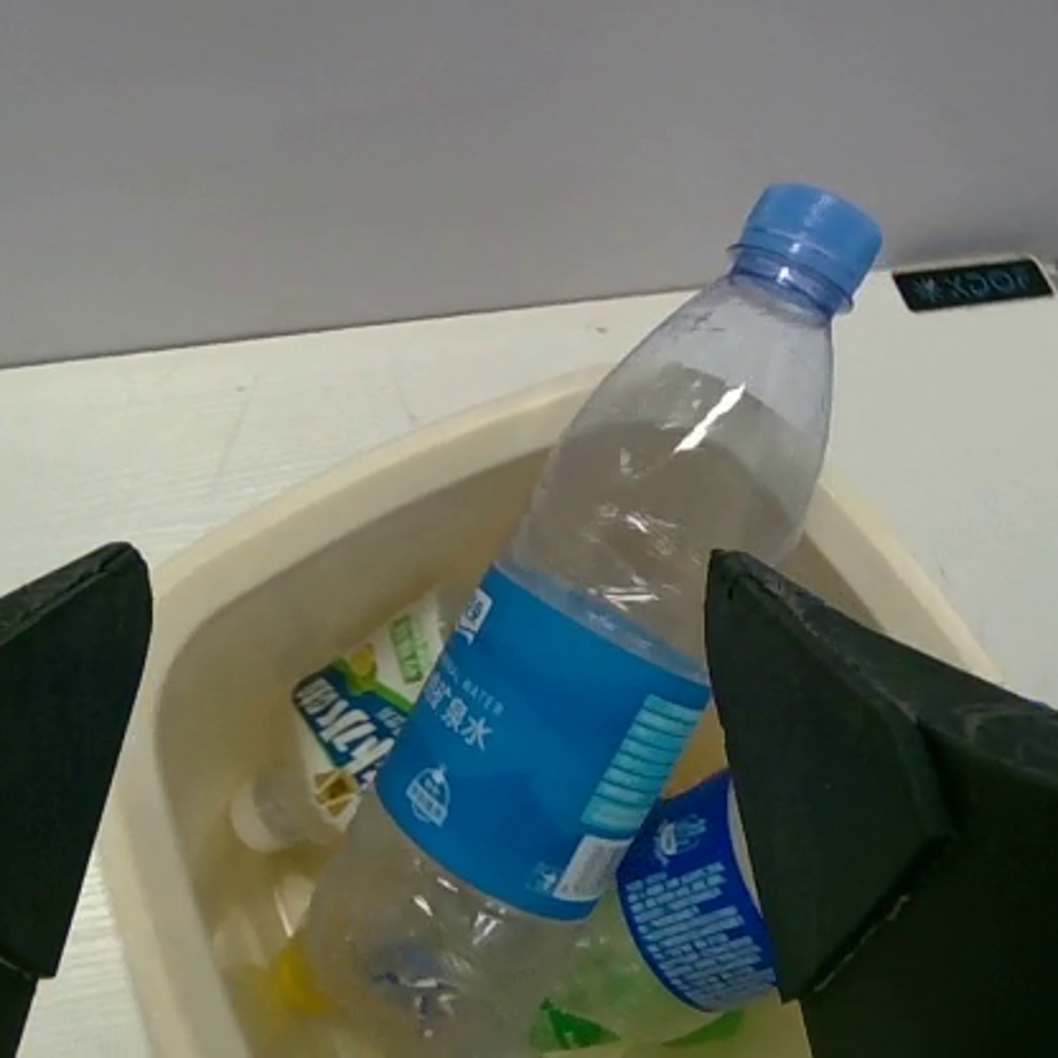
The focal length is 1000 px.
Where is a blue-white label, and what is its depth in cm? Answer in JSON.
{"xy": [537, 751], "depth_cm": 22.1}
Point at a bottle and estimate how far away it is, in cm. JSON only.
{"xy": [565, 695], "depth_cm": 21.8}
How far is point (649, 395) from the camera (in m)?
0.223
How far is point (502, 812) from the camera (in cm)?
22.3
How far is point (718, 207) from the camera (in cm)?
56.3
